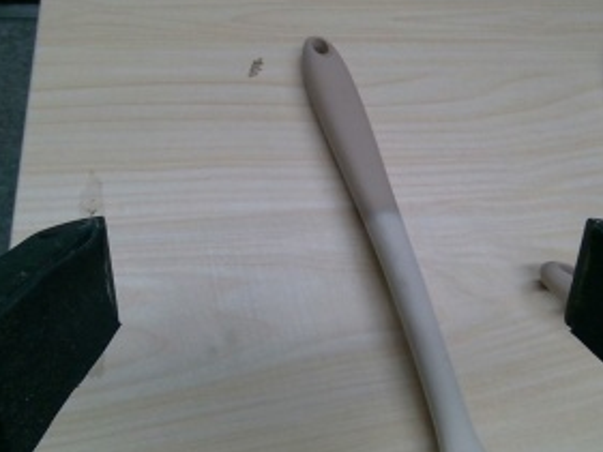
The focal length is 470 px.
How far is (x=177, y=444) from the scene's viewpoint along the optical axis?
0.530 feet

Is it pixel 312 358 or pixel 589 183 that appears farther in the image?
pixel 589 183

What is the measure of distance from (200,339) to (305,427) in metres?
0.052

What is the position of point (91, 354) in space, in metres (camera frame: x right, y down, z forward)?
(-0.038, 0.023, 0.084)

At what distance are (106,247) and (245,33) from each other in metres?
0.212

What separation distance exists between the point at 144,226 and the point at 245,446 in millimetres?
99

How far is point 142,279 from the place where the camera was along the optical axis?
189 millimetres

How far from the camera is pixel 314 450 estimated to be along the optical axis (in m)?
0.166

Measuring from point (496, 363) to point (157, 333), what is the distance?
0.139 m

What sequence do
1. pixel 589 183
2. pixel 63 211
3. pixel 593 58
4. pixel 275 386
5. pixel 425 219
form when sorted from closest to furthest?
pixel 275 386
pixel 63 211
pixel 425 219
pixel 589 183
pixel 593 58

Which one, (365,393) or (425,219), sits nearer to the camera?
(365,393)

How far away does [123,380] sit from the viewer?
169mm

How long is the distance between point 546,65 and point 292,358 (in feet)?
0.811

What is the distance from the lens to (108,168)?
213 millimetres

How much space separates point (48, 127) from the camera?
8.62 inches

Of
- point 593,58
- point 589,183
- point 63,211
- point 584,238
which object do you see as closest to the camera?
point 584,238

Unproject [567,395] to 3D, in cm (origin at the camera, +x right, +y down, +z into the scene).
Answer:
(11.0, 7.0, 18.9)

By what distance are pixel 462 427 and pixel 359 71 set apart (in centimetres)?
19.1

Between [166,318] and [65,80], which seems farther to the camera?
[65,80]

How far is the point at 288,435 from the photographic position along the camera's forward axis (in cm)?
16.8

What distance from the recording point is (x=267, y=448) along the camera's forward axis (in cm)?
16.5

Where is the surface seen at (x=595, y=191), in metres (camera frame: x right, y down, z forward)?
(0.158, -0.018, 0.246)

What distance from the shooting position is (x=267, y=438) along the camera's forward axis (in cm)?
16.6
